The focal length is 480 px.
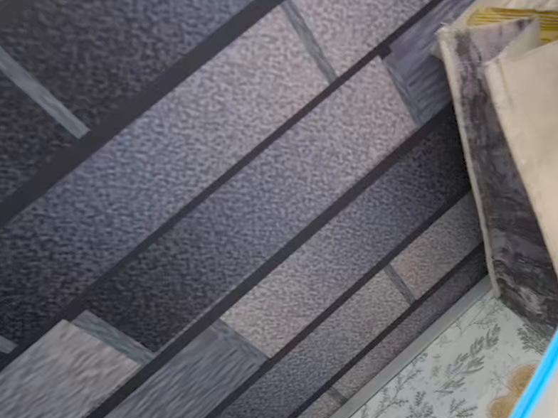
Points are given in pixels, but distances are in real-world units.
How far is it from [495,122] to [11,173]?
1.234ft

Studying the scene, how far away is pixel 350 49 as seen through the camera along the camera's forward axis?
47.2 cm

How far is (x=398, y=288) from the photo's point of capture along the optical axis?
0.579 meters

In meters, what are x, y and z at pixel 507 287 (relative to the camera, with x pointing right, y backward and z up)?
(0.258, -0.503, -0.081)

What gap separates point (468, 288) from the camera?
60.6 cm

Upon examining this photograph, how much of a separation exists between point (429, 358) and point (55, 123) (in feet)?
1.365

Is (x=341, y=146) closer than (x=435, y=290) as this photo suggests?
Yes

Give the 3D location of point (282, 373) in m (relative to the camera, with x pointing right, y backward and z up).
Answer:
(0.006, -0.579, -0.183)

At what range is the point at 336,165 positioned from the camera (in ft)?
1.662

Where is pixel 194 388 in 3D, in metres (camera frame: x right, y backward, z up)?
(-0.085, -0.553, -0.183)

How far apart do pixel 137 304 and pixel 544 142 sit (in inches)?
15.29

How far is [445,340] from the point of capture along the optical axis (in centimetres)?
55.4

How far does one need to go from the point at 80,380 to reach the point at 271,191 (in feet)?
0.798

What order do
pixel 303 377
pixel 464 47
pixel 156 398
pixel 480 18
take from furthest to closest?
pixel 303 377, pixel 156 398, pixel 480 18, pixel 464 47

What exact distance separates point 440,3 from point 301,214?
23.7 centimetres

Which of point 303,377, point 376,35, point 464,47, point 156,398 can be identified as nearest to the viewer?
point 464,47

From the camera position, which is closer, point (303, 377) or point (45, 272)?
point (45, 272)

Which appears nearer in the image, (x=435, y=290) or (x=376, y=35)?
(x=376, y=35)

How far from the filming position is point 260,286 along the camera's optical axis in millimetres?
530

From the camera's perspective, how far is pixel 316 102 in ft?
1.576

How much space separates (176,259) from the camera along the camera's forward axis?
1.638ft

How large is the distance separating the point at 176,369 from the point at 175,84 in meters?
0.263

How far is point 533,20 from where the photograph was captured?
341 millimetres
